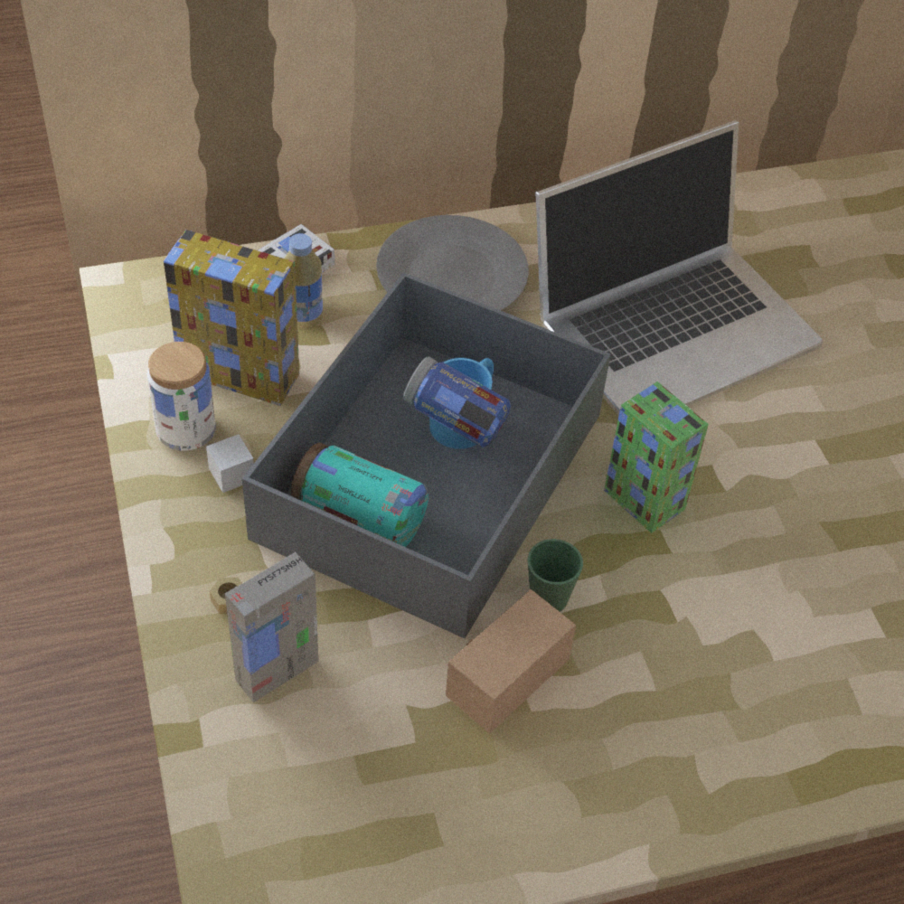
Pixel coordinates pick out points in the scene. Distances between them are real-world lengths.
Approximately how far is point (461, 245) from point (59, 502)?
0.937 meters

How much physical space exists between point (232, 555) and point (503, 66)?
84.9 centimetres

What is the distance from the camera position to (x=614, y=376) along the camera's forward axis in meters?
2.064

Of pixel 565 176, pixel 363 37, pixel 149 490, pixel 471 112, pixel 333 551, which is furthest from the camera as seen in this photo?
pixel 565 176

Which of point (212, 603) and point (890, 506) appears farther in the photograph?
point (890, 506)

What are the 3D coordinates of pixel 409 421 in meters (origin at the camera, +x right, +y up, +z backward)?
(-0.055, 0.040, -2.008)

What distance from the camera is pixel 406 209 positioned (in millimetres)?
2385

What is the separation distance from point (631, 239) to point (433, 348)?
0.319m

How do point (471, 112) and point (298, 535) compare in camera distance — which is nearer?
point (298, 535)

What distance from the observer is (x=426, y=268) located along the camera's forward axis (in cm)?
219.3

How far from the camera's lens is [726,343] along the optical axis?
2.113 m

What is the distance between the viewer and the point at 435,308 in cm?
203.1

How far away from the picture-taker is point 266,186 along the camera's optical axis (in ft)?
7.471

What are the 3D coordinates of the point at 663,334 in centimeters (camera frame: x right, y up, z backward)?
(29.3, 16.3, -211.7)

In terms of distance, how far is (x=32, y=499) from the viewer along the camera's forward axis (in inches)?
106.27

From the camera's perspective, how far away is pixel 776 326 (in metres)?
2.139

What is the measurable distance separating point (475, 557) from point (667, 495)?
0.248m
